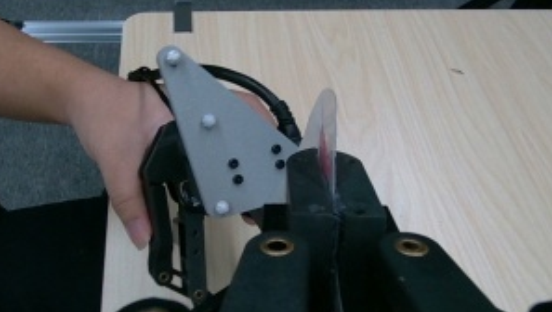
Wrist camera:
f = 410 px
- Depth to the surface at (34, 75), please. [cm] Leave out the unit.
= 26.1
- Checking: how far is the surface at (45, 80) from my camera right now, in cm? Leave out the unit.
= 26.1
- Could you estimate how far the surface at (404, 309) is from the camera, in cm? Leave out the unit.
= 6.4
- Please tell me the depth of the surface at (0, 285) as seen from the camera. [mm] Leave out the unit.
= 354
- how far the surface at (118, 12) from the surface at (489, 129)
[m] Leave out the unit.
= 1.215
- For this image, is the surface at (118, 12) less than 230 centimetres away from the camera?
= yep
